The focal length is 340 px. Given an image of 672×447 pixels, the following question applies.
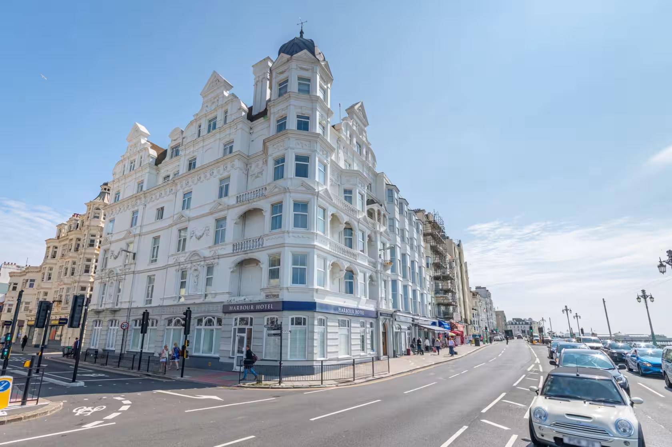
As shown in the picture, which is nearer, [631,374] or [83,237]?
[631,374]

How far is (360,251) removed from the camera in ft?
93.8

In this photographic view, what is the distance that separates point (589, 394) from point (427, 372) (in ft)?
52.5

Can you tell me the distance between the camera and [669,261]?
63.1 ft

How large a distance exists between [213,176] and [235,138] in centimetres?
367

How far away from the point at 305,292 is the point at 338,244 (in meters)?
5.09

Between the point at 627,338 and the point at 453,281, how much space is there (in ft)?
127

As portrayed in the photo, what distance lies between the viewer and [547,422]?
267 inches

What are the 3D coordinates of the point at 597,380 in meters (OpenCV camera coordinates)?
(6.09, 3.65, 7.85)

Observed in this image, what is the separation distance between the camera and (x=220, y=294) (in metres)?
24.2

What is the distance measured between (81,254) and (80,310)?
3753 centimetres

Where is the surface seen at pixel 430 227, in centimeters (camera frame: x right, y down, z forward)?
(1570, 63, 5597)

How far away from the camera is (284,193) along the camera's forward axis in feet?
74.8

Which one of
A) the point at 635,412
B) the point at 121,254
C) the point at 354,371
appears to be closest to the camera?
the point at 635,412

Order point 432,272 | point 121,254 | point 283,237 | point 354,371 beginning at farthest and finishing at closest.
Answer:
point 432,272, point 121,254, point 283,237, point 354,371

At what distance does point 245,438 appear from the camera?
787 centimetres

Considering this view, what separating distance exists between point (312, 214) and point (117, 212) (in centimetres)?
2621

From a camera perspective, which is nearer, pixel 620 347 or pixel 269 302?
pixel 269 302

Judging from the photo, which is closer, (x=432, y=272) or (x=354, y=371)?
(x=354, y=371)

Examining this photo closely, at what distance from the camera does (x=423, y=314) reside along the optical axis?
42500 millimetres

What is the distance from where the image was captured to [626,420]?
636 centimetres

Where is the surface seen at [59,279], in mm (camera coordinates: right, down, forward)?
(-39358, 7940, 48000)

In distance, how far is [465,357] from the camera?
33.8 meters
